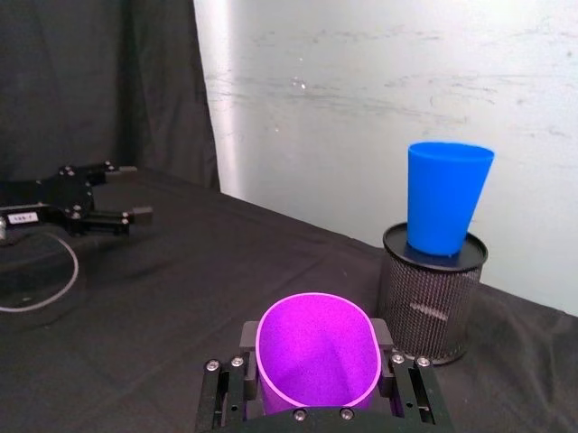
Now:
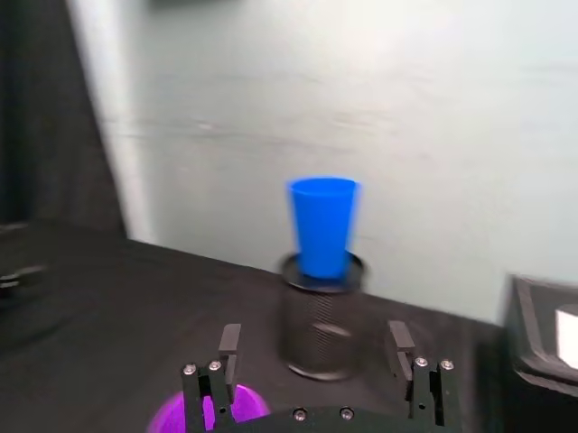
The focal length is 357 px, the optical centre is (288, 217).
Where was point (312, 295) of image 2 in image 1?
[420, 270]
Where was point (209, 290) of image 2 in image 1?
[299, 251]
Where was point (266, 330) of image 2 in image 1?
[356, 300]
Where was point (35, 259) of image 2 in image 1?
[143, 202]
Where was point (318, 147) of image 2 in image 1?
[425, 114]
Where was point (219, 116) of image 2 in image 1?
[320, 76]
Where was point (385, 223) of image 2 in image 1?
[492, 205]
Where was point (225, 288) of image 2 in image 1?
[314, 251]
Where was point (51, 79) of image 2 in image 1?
[164, 35]
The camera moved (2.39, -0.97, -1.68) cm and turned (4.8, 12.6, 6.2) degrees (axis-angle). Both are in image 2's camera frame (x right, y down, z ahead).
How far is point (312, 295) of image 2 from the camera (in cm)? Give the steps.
Same point in image 1: (420, 270)
Lens distortion: small
With the camera's turn undone = (420, 270) rotated by (-4.8, -12.6, -6.2) degrees = (344, 287)
Shift in x = 344 - 312 = 32 px
Pixels from centre = 344 - 288 = 56 px
Depth = (focal length × move right - pixels from centre × move ahead) / shift = (357 × 2.39 - 56 × (-1.68)) / 32 = (853.23 - (-94.08)) / 32 = 947.31 / 32 = 29.6 cm
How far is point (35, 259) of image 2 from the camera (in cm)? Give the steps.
Same point in image 1: (143, 202)
Lens distortion: small
With the camera's turn undone = (143, 202) rotated by (-4.8, -12.6, -6.2) degrees = (41, 254)
Shift in x = 41 - 35 = 6 px, too small to triangulate
Estimated depth ≈ 59.3 cm
